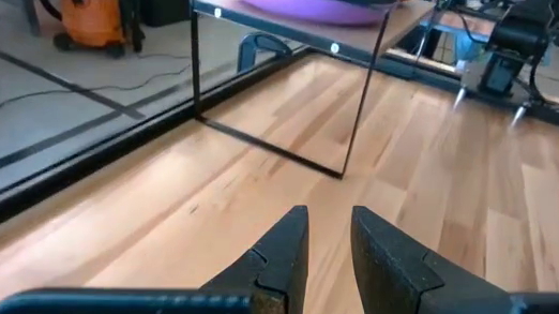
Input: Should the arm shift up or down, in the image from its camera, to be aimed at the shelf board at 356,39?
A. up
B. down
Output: A
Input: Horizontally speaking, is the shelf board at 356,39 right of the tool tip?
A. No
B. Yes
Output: B
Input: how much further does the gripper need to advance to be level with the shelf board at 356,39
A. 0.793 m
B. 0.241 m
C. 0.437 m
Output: B
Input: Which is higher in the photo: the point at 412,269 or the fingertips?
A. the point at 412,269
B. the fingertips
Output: B
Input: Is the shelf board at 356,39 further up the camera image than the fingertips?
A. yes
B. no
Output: A
